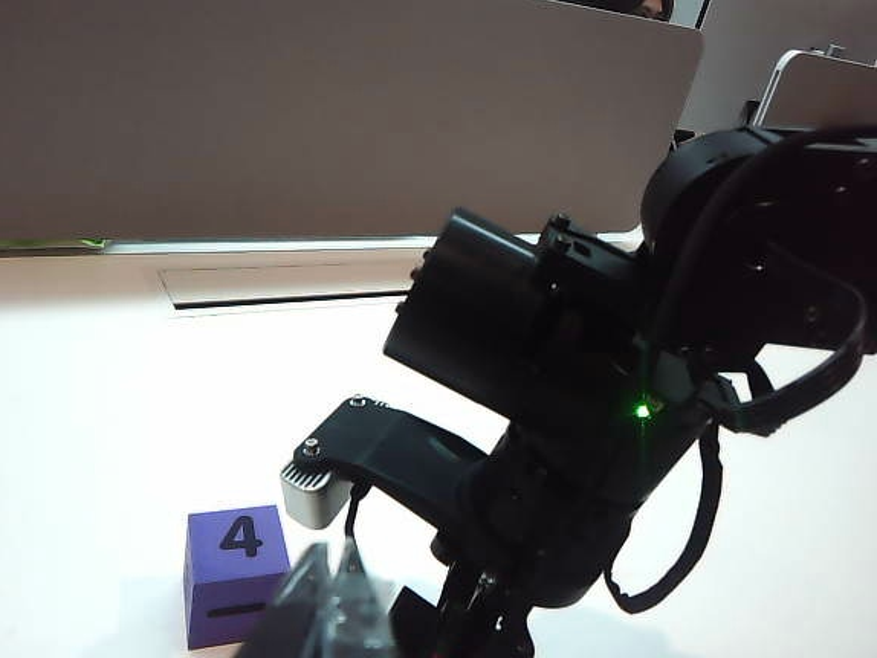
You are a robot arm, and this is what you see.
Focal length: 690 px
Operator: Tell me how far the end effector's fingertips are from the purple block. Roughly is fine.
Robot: Estimated at 31 centimetres.
